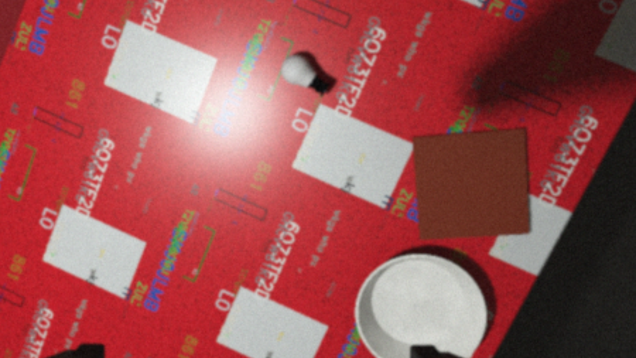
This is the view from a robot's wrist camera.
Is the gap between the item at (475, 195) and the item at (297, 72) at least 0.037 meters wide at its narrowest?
Yes.
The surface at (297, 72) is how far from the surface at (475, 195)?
0.148 meters.
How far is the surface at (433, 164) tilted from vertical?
90 degrees.
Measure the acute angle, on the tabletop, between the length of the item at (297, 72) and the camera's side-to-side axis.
35 degrees.
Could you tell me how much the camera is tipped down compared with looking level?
75 degrees.
